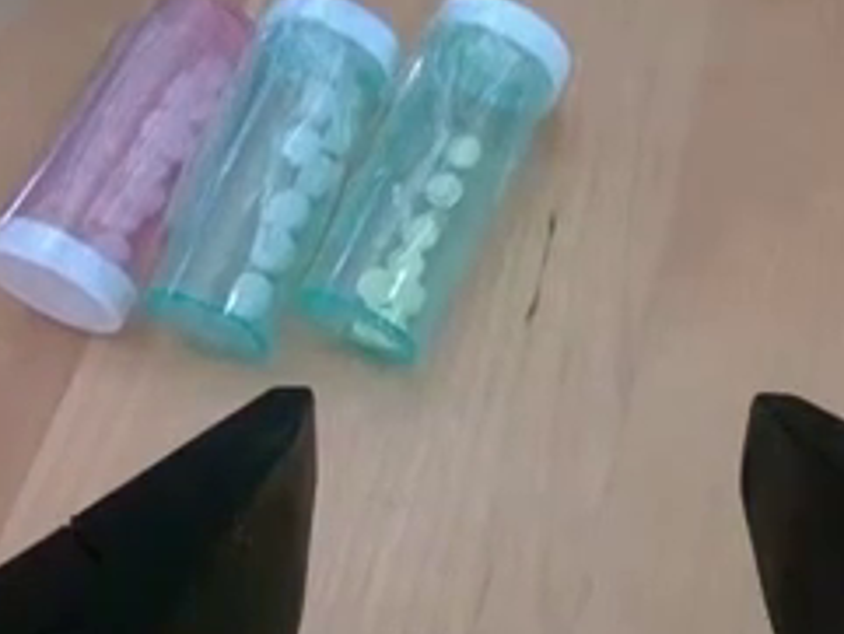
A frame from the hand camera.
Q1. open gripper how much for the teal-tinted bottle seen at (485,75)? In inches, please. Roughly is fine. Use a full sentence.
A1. The width across the teal-tinted bottle seen at (485,75) works out to 1 inch.

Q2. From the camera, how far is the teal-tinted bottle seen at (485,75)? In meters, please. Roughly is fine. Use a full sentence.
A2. The teal-tinted bottle seen at (485,75) sits 0.20 meters from the camera.

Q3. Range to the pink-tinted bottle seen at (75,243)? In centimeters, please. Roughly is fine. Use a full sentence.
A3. The distance between the lens and the pink-tinted bottle seen at (75,243) is 19 centimeters.

